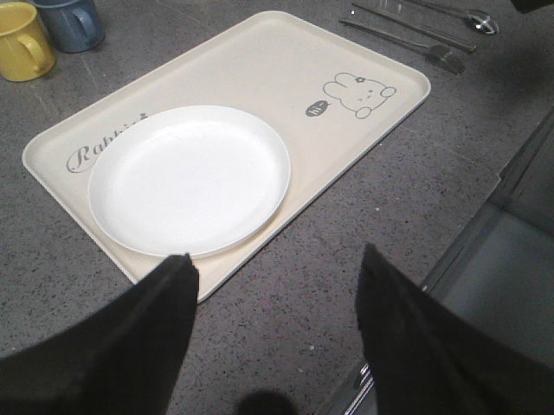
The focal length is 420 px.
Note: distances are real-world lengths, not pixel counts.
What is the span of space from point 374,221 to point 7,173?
0.36 m

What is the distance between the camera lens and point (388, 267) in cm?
10.7

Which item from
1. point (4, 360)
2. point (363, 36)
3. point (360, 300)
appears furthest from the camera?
point (363, 36)

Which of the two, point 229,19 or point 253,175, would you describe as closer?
point 253,175

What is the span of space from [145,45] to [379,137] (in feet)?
1.12

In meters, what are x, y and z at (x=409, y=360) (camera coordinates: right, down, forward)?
(0.027, 0.035, 0.087)

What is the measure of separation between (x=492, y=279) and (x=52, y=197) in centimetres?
114.8

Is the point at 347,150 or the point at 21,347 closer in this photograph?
the point at 21,347

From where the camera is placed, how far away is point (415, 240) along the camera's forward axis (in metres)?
0.36

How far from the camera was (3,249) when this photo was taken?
369 mm

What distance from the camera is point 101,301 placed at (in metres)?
0.33

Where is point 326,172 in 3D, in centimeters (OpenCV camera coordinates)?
(4.7, -1.5, 40.8)

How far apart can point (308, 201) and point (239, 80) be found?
0.20 m

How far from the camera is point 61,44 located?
1.812 feet

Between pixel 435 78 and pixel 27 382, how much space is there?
0.51m

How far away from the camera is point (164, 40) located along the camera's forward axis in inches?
22.65

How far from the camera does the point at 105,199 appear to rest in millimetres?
385

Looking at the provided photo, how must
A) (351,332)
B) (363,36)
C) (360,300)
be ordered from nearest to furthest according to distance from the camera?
(360,300)
(351,332)
(363,36)

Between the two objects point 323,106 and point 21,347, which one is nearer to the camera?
point 21,347

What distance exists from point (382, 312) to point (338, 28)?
53.3 cm

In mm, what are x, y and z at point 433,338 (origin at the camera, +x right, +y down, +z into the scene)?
(28, 27, 78)

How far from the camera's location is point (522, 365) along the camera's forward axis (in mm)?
69

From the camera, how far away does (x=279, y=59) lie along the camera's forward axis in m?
0.53
